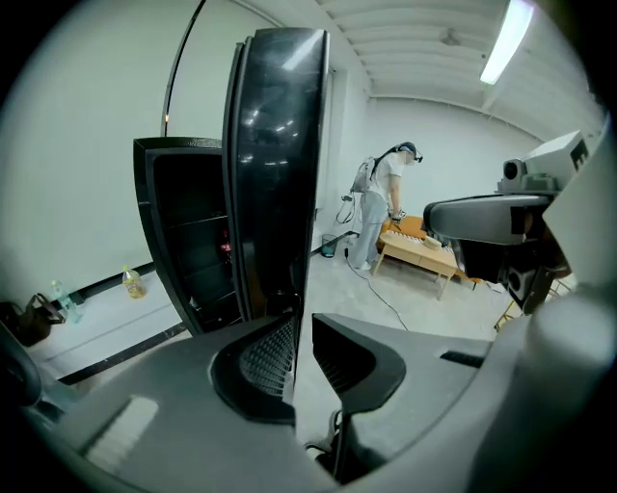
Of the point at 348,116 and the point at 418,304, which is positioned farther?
the point at 348,116

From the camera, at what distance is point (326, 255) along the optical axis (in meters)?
1.945

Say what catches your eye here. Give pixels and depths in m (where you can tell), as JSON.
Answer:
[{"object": "black fridge cabinet", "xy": [183, 231], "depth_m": 0.462}, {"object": "black-framed glass fridge door", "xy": [275, 164]}]

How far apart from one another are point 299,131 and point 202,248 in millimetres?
647

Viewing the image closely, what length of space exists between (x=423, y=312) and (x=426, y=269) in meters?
1.027

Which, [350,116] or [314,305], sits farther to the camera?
[350,116]

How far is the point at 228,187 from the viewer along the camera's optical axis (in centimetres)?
7.8

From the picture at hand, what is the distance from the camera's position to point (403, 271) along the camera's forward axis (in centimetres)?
176.0

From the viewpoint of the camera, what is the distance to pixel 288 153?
7.9 centimetres

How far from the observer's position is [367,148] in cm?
220.8

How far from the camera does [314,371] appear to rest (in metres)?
0.707

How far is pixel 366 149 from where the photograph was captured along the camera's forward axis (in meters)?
2.227

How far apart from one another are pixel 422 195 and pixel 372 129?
143.8 centimetres

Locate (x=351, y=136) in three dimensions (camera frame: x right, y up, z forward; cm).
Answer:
(63.0, 150.6, 173.4)

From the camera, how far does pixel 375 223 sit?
1463 millimetres

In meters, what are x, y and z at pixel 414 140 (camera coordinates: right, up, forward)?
(1.753, 1.684, 1.757)

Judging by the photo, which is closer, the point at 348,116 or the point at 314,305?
the point at 314,305

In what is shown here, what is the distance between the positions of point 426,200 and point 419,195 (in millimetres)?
139
